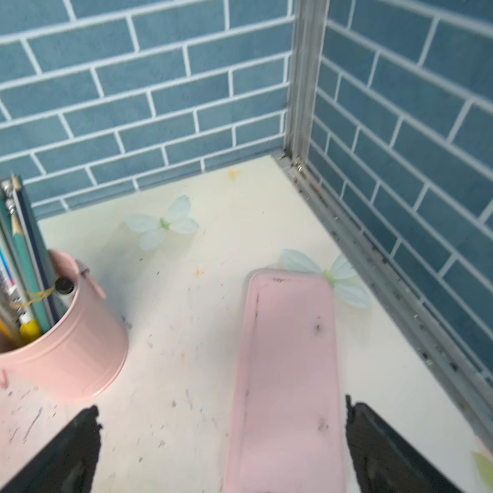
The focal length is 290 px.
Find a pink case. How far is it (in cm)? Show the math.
Pixel: (285, 364)
Edges: (235, 384), (340, 384)
Size in pixels = 340 − 235 = 105 px
True size ≈ 9.1 cm
Distance = focal length × true size / size in pixels = 290 × 9.1 / 105 = 25.1 cm
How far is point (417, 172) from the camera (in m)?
0.32
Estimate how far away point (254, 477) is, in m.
0.22
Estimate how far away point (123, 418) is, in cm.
27.8
